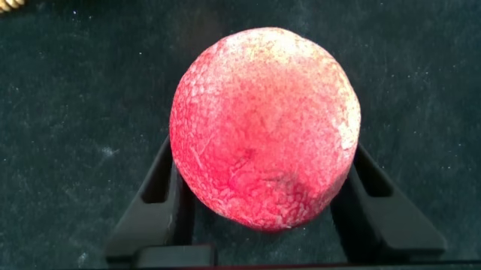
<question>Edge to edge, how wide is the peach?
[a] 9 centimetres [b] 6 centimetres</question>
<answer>[b]</answer>
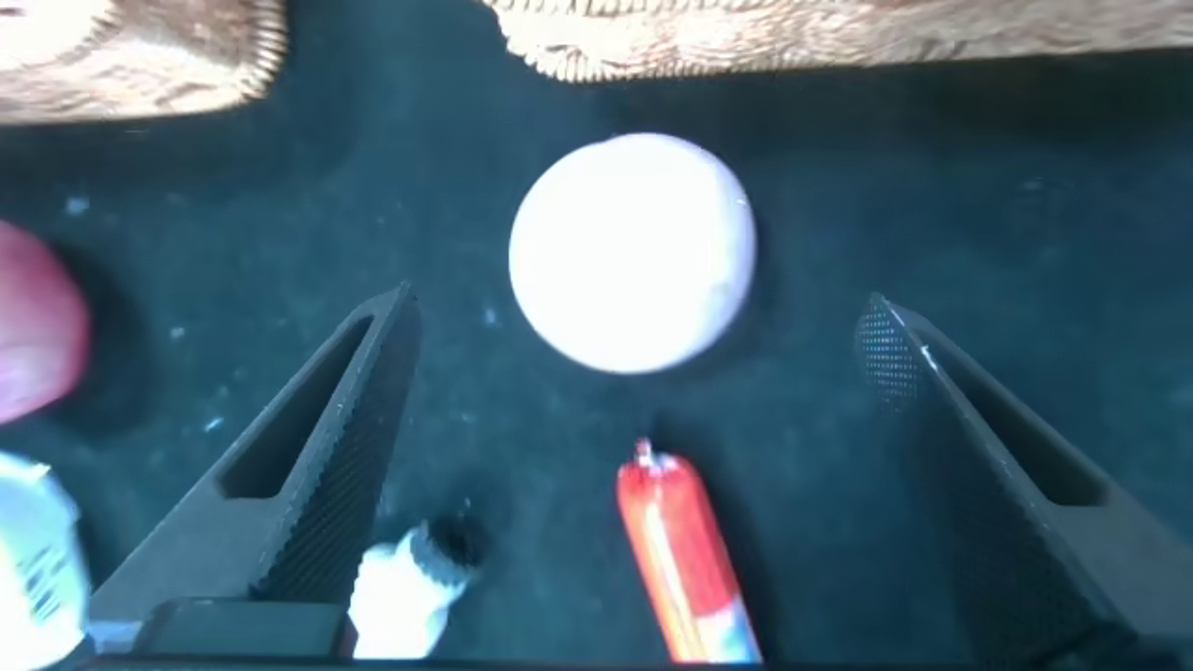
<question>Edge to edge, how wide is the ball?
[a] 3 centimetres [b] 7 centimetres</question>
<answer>[b]</answer>
